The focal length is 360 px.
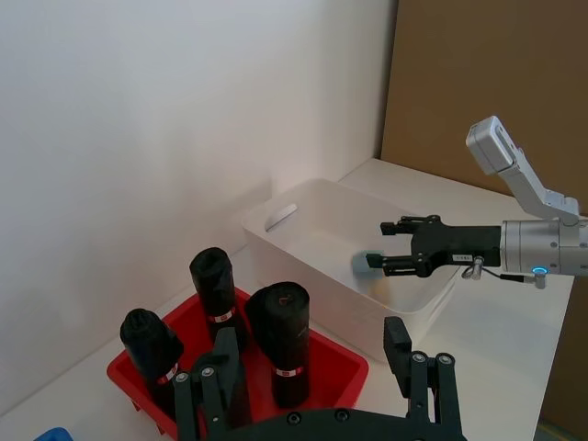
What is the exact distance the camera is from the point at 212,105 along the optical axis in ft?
1.705

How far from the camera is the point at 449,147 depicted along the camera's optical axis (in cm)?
84.1

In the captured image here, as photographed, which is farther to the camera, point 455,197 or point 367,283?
point 455,197

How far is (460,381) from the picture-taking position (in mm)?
451

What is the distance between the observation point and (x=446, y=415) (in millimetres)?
139

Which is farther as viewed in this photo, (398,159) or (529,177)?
(398,159)

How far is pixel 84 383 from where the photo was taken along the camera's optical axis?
46.1 cm

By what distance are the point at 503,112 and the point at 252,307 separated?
0.687m

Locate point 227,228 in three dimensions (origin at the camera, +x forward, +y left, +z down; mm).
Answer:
(630, 119, 23)

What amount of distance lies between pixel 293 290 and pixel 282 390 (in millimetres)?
122

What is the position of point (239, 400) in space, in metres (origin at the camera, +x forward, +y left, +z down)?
(0.299, 0.047, 0.153)

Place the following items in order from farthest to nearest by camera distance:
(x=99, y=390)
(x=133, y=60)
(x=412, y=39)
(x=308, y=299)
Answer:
(x=412, y=39) > (x=99, y=390) > (x=133, y=60) > (x=308, y=299)

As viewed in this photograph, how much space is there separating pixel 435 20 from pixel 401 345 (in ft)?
2.596

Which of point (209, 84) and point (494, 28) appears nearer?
point (209, 84)

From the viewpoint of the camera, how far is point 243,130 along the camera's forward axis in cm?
58.3

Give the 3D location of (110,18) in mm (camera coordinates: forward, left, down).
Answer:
(379, 196, -208)

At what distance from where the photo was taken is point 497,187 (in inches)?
32.11

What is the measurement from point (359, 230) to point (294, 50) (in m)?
0.329

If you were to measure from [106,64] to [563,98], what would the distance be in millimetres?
768

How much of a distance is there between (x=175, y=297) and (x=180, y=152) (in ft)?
0.774

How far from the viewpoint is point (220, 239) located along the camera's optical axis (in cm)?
62.7

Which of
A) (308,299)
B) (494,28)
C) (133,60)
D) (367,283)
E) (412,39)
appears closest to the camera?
(308,299)

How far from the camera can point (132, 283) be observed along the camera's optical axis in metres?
0.513
